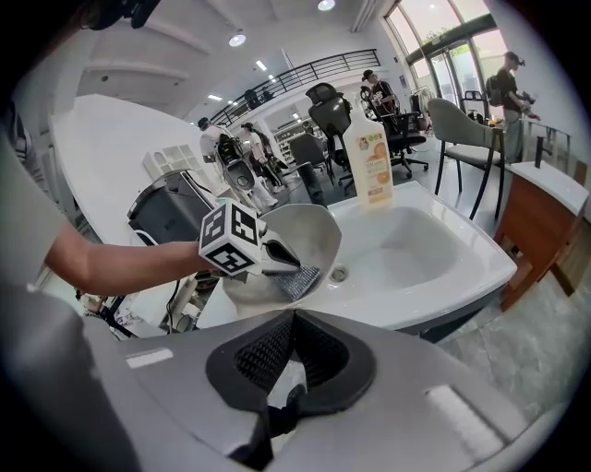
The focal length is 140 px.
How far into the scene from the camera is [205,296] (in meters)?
1.230

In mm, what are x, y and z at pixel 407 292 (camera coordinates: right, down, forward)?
(178, 85, 179)

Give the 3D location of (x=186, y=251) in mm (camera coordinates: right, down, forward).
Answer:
(-174, 19, 189)

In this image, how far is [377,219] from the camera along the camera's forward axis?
1.235ft

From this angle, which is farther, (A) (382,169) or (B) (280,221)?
(B) (280,221)

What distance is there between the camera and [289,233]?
434 millimetres

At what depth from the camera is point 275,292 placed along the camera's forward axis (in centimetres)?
31.8

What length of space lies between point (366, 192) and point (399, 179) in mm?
1608

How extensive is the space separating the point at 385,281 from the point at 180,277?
0.451 meters

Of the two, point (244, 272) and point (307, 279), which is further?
point (307, 279)

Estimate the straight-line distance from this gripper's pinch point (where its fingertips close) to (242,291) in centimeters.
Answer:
24.8

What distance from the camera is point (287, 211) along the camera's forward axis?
1.387 feet

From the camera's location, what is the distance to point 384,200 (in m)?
0.350

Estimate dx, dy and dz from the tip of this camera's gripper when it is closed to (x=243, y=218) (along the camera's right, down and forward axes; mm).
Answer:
(-68, -84, 87)

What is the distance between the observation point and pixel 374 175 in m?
0.316

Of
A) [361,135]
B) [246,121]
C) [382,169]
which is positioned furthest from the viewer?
[246,121]

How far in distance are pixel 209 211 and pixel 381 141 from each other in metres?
1.368

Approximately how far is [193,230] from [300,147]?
1.586 m

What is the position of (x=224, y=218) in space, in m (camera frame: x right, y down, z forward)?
(-0.090, -0.026, 0.166)

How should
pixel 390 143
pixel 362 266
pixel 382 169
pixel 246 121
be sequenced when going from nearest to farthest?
pixel 382 169
pixel 362 266
pixel 390 143
pixel 246 121

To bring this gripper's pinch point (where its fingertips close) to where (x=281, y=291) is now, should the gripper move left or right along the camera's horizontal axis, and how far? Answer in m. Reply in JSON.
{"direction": "left", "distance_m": 0.026}

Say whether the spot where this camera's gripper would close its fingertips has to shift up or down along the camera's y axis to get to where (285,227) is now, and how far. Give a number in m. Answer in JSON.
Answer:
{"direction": "up", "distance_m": 0.091}

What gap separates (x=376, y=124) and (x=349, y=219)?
26.7 cm

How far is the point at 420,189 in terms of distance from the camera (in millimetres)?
344

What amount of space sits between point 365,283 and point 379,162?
32.0 centimetres

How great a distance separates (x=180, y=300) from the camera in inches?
22.77

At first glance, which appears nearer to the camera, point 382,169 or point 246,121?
point 382,169
